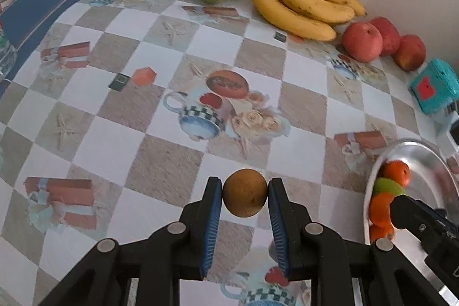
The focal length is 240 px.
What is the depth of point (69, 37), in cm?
27.2
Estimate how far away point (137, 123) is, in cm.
24.0
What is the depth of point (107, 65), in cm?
26.6
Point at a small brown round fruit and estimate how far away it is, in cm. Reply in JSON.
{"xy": [245, 188], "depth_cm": 11.7}
